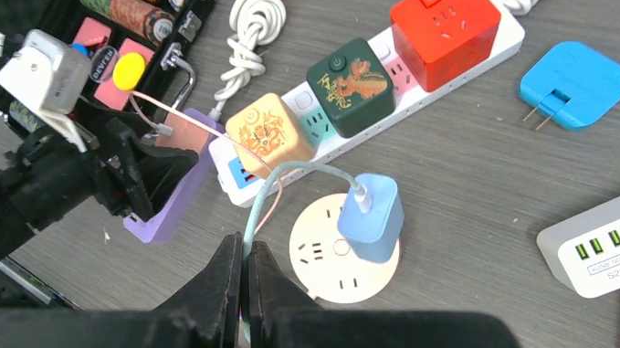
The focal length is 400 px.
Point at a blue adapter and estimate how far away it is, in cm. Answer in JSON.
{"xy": [574, 83], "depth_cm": 31.8}
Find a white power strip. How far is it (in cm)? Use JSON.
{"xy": [588, 245], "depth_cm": 27.9}
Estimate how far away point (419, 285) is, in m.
0.358
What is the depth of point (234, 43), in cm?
41.1
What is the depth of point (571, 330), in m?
0.311
